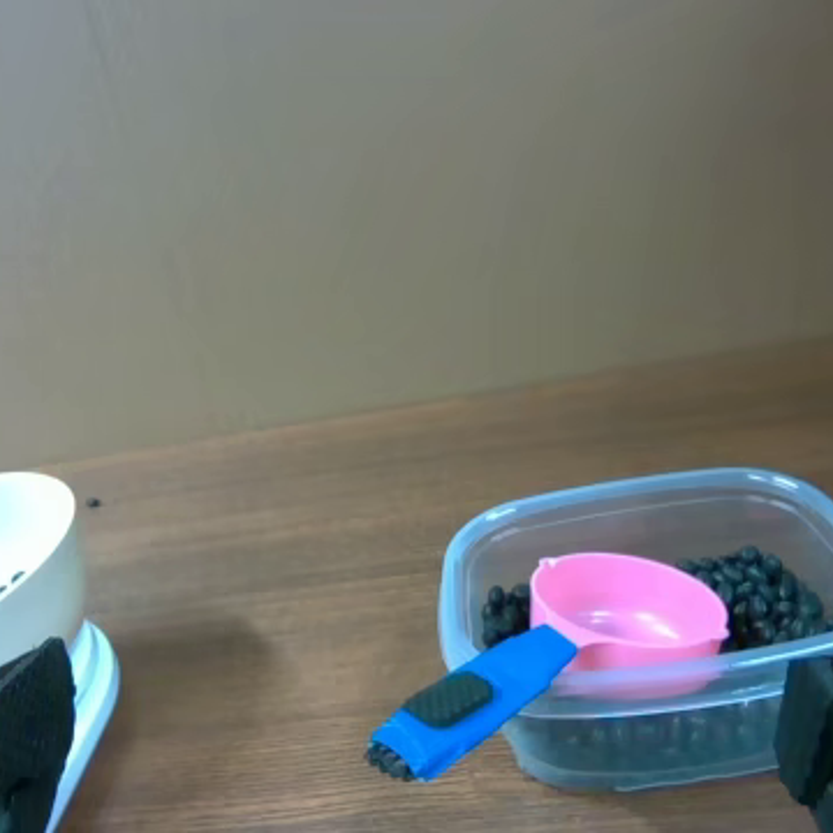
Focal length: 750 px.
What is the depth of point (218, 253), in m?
0.578
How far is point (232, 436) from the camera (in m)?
0.645
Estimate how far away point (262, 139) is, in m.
0.540
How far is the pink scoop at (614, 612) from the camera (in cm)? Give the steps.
Actual size ≈ 7.4 cm
Opposite edges: (531, 612), (725, 612)
Apparent size = 725 - 531 = 194 px
Distance = focal length · actual size / apparent size = 750 · 7.4 / 194 = 28.6 cm
